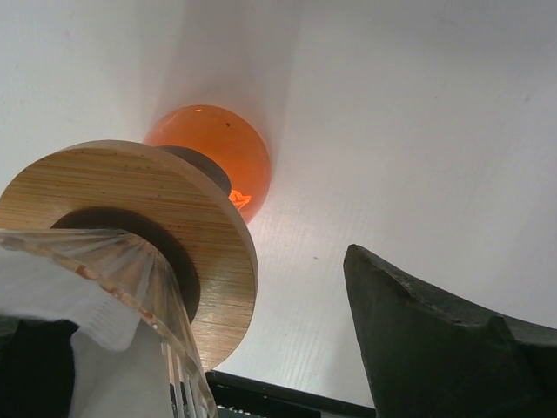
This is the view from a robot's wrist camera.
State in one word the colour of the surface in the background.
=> White
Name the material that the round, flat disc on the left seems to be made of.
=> Wood, possibly bamboo
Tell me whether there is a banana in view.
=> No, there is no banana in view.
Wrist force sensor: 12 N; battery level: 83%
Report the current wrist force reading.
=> 12 N
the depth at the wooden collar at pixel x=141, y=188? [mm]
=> 115 mm
